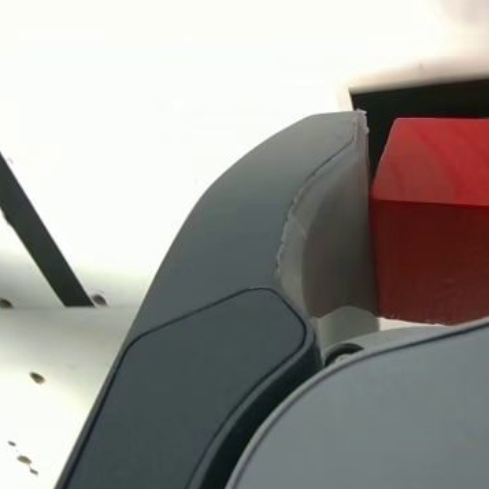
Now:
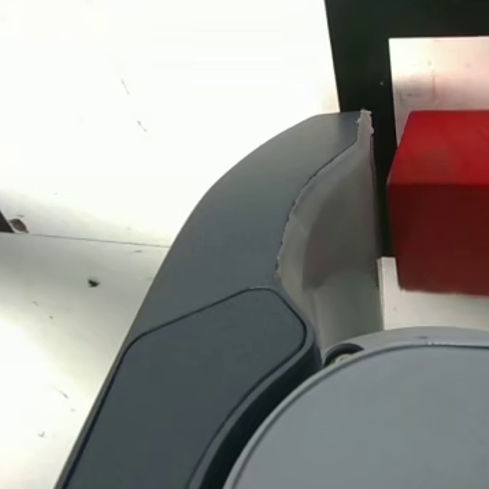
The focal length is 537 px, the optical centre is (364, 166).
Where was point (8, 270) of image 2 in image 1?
[87, 340]
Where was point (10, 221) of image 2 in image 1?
[91, 297]
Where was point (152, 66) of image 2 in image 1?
[219, 165]
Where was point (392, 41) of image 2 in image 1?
hidden
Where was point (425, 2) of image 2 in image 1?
[429, 104]
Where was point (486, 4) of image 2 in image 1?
[475, 102]
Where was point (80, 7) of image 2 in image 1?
[161, 125]
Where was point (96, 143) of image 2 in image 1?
[171, 227]
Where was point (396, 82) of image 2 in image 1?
hidden
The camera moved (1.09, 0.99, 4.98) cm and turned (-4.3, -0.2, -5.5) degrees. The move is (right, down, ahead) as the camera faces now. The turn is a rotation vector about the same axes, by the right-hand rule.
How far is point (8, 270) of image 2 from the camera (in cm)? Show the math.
Same point in image 1: (87, 340)
Lens distortion: small
With the camera's turn undone = (87, 340) rotated by (4.3, 0.2, 5.5) degrees = (81, 270)
Parallax in x = 81 - 8 = 73 px
Pixels from centre = 81 - 364 = -283 px
Depth = (focal length * move right - pixels from centre * move ahead) / parallax = (537 * 1.09 - (-283) * 4.98) / 73 = (585.33 - (-1409.34)) / 73 = 1994.67 / 73 = 27.3 cm
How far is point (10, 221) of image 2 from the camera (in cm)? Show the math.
Same point in image 1: (91, 297)
Lens distortion: small
With the camera's turn undone = (91, 297) rotated by (4.3, 0.2, 5.5) degrees = (88, 229)
Parallax in x = 88 - 10 = 78 px
Pixels from centre = 88 - 364 = -276 px
Depth = (focal length * move right - pixels from centre * move ahead) / parallax = (537 * 1.09 - (-276) * 4.98) / 78 = (585.33 - (-1374.48)) / 78 = 1959.81 / 78 = 25.1 cm
